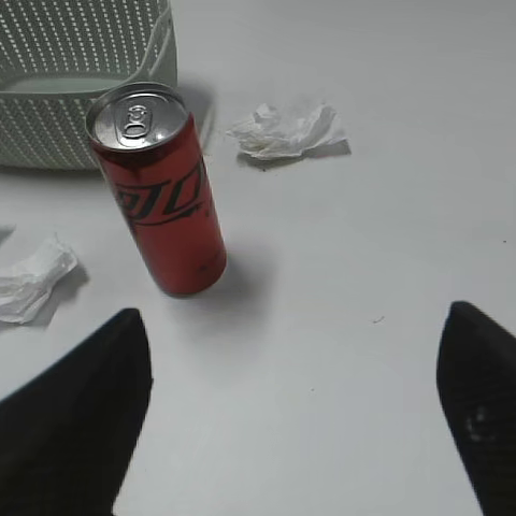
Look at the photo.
how to center the jaws on the can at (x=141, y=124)? left or right, up or down, how much
Answer in cm. Roughly is fine. Don't use digits.
Eight centimetres to the left; one centimetre up.

Tool tip moves 10 centimetres along its heading. Still short of the can afterwards?
Yes.

